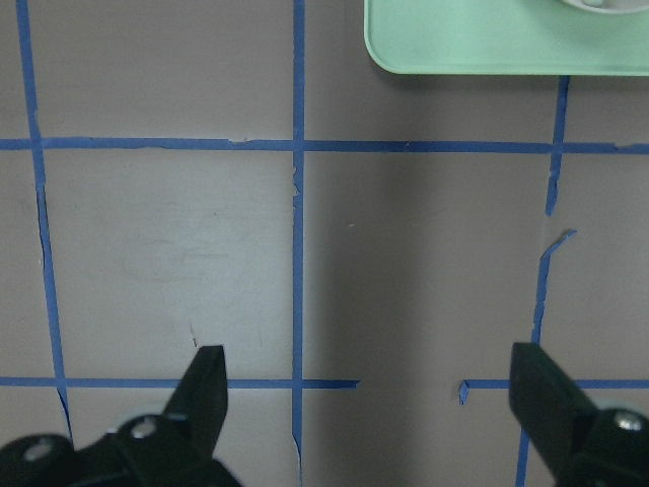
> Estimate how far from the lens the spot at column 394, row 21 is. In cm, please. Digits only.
41.5
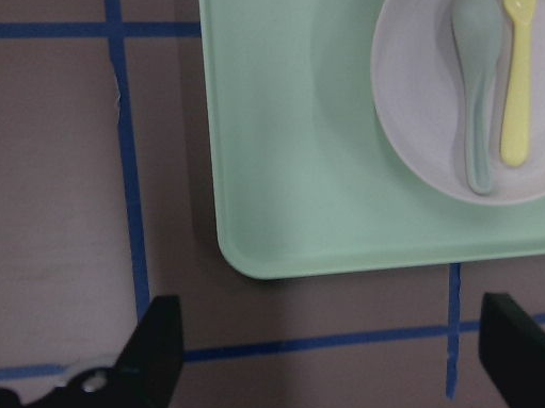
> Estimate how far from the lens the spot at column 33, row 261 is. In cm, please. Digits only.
35.3
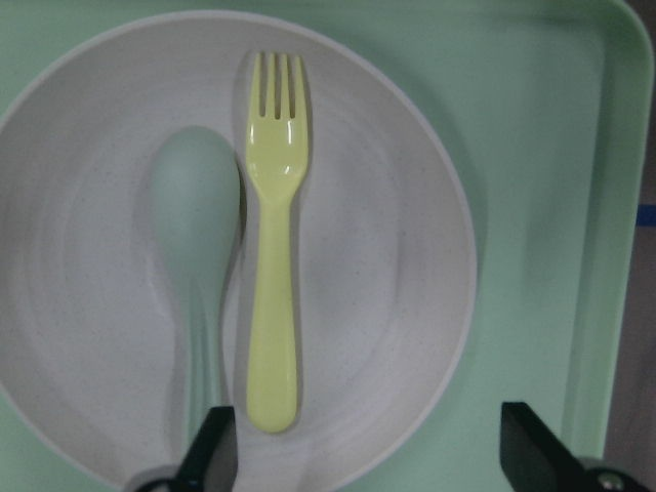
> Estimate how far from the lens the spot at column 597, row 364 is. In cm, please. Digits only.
22.4
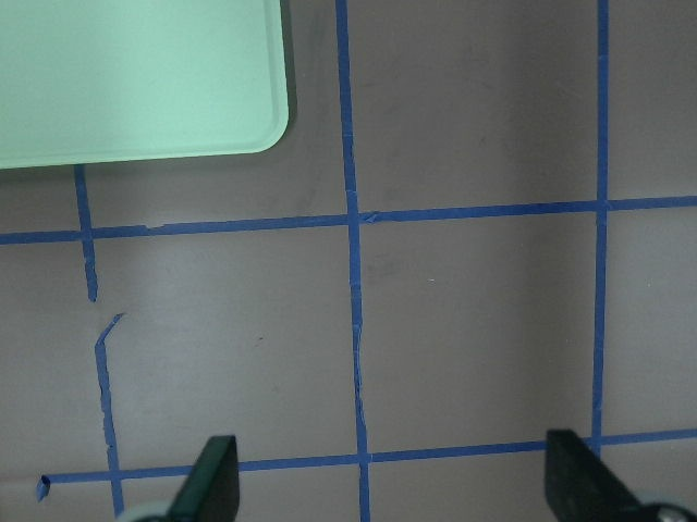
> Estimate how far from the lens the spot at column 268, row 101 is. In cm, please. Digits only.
45.6
